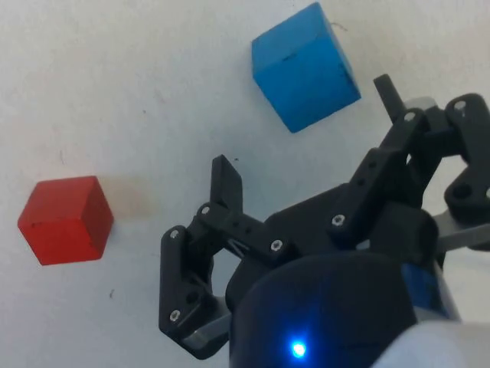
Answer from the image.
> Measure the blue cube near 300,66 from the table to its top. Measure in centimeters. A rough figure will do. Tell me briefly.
Its top is 5cm up.
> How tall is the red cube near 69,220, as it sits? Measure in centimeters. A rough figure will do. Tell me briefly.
It's 5cm tall.
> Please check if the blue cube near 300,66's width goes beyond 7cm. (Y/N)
N
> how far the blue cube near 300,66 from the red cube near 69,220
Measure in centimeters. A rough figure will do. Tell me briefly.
I get 20cm.
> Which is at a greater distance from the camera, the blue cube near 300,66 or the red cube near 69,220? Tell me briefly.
The red cube lies farther out.
